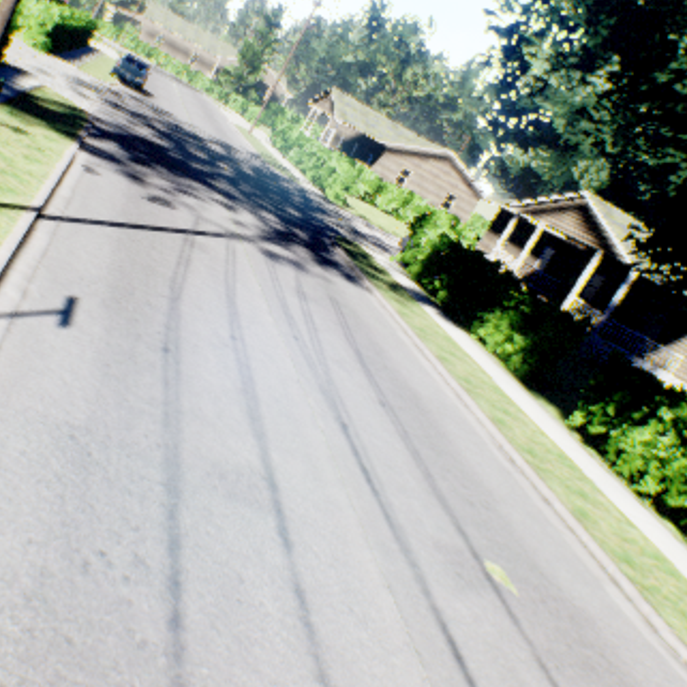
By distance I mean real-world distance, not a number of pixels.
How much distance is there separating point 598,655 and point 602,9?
36.9 ft

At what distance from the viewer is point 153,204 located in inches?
589

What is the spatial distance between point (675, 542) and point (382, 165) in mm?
49151

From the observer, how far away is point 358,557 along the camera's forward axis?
698 cm

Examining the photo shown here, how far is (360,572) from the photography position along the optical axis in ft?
22.2

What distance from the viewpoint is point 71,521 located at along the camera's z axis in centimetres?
511

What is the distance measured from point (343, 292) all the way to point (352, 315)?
1916 millimetres

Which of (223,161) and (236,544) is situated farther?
(223,161)

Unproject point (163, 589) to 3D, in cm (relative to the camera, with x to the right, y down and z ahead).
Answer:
(-131, 172, 509)

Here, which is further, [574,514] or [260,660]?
[574,514]

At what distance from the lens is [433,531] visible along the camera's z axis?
8.40 meters

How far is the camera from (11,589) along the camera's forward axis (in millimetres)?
4320

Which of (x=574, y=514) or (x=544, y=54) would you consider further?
(x=544, y=54)

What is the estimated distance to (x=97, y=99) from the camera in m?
25.0

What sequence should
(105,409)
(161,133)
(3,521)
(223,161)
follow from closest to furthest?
(3,521) → (105,409) → (161,133) → (223,161)

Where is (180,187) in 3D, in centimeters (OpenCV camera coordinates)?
(-458, -441, 1840)

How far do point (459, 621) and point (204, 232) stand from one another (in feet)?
34.6

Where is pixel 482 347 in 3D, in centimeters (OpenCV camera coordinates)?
(398, -3, 2088)

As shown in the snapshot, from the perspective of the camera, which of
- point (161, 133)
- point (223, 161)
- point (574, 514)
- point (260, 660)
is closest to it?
point (260, 660)

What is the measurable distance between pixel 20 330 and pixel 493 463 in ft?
25.6

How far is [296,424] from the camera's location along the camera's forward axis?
883 cm

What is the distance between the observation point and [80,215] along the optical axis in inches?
453

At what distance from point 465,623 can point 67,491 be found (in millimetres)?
3945
